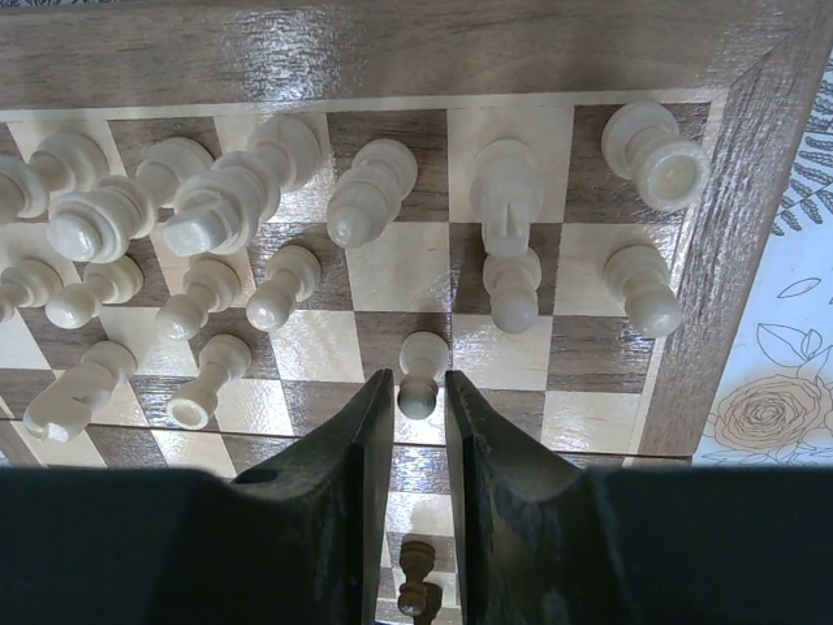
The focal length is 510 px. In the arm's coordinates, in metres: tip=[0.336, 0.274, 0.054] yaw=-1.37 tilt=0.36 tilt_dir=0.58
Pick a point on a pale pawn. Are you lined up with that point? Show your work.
Pale pawn: at (111, 283)
Going straight down, the gripper lands at: (415, 384)
Error right in the image ≈ -0.094 m
Error up in the image ≈ 0.025 m
Image right, in the arm's axes = (cos(yaw), sin(yaw)) = (cos(-1.37), sin(-1.37)) = (0.199, -0.980)
Image up, in the arm's axes = (-sin(yaw), cos(yaw)) = (0.980, 0.199)
Move = error right · image right + error up · image up = -0.094 · (0.199, -0.980) + 0.025 · (0.980, 0.199) = (0.006, 0.097) m
Goal = tip + move = (0.336, 0.274) + (0.006, 0.097) = (0.342, 0.371) m
Length of the move = √(0.006² + 0.097²) = 0.097 m
Lined up (within 0.02 m)? 0.097 ≥ 0.02, so no
